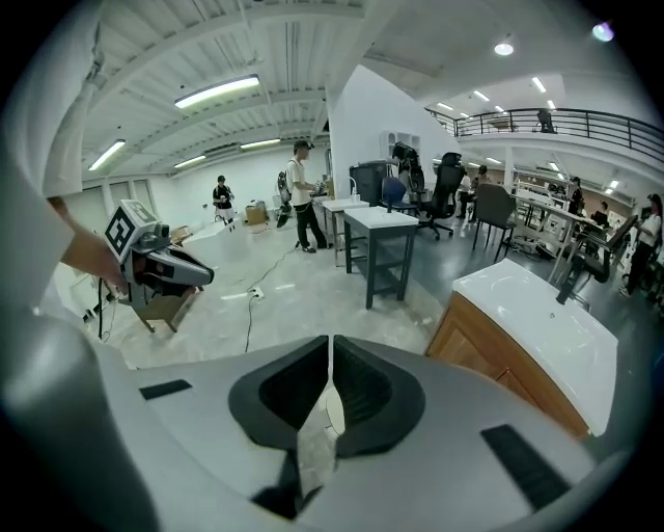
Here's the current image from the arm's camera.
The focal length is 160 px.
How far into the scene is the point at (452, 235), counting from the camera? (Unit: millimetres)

~2042 mm.

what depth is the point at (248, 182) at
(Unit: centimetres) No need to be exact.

~472 cm.

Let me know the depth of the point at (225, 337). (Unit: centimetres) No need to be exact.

~117 cm.

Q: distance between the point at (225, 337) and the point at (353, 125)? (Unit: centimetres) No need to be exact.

~394 cm.

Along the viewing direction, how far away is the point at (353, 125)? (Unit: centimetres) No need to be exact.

~256 cm.

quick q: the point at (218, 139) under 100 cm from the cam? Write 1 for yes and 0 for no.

0

